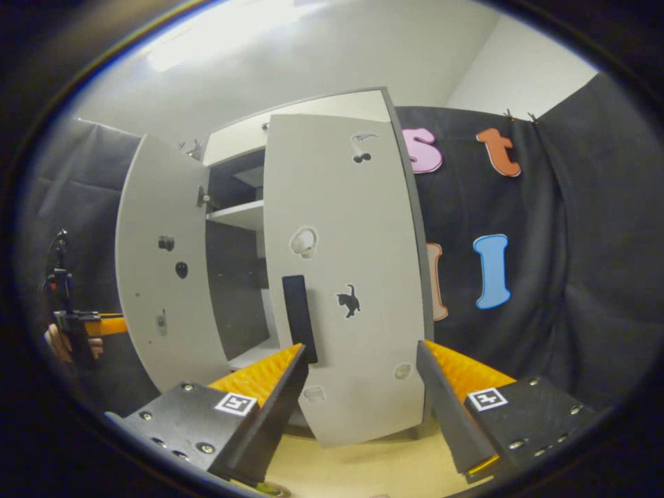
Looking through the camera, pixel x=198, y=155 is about 38 in away.
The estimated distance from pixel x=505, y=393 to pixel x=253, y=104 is 91 in.
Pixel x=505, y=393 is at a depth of 2 in.
